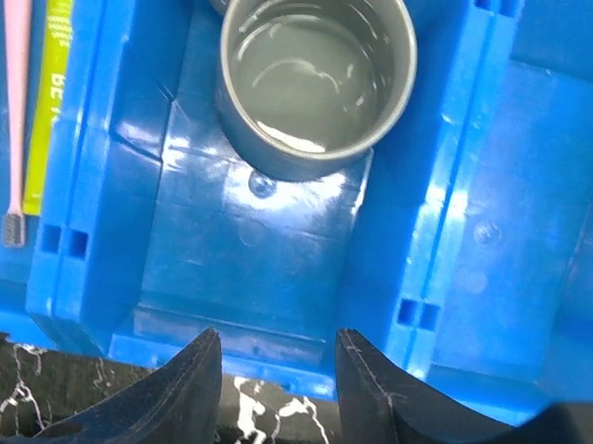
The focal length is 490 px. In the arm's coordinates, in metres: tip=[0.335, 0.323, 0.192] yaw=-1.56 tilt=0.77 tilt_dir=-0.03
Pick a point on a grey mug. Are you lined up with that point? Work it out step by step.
Grey mug: at (318, 55)
Going straight down, the gripper lands at: (260, 275)
Gap right in the image: about 0.036 m
Gap up in the image: about 0.133 m
Image right, in the arm's axes = (cos(yaw), sin(yaw)) = (cos(-1.56), sin(-1.56)) = (0.011, -1.000)
Image up, in the arm's axes = (-sin(yaw), cos(yaw)) = (1.000, 0.011)
Move = gap right * image right + gap up * image up = 0.036 * (0.011, -1.000) + 0.133 * (1.000, 0.011) = (0.133, -0.035) m
New position = tip + move = (0.335, 0.323) + (0.133, -0.035) = (0.468, 0.288) m
Distance to move = sqrt(0.133^2 + (-0.035)^2) = 0.138 m
Lined up (within 0.02 m)? 0.138 >= 0.02, so no
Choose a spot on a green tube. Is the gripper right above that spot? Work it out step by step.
Green tube: at (56, 42)
Going straight down, the gripper lands at: (260, 275)
Gap right in the image: about -0.109 m
Gap up in the image: about 0.132 m
Image right, in the arm's axes = (cos(yaw), sin(yaw)) = (cos(-1.56), sin(-1.56)) = (0.011, -1.000)
Image up, in the arm's axes = (-sin(yaw), cos(yaw)) = (1.000, 0.011)
Move = gap right * image right + gap up * image up = -0.109 * (0.011, -1.000) + 0.132 * (1.000, 0.011) = (0.131, 0.110) m
New position = tip + move = (0.335, 0.323) + (0.131, 0.110) = (0.466, 0.433) m
Distance to move = sqrt(0.131^2 + 0.110^2) = 0.171 m
Lined up (within 0.02 m)? 0.171 >= 0.02, so no
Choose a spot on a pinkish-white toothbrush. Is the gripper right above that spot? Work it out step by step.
Pinkish-white toothbrush: at (16, 90)
Going straight down, the gripper lands at: (260, 275)
Gap right in the image: about -0.141 m
Gap up in the image: about 0.112 m
Image right, in the arm's axes = (cos(yaw), sin(yaw)) = (cos(-1.56), sin(-1.56)) = (0.011, -1.000)
Image up, in the arm's axes = (-sin(yaw), cos(yaw)) = (1.000, 0.011)
Move = gap right * image right + gap up * image up = -0.141 * (0.011, -1.000) + 0.112 * (1.000, 0.011) = (0.110, 0.142) m
New position = tip + move = (0.335, 0.323) + (0.110, 0.142) = (0.445, 0.465) m
Distance to move = sqrt(0.110^2 + 0.142^2) = 0.180 m
Lined up (within 0.02 m)? 0.180 >= 0.02, so no
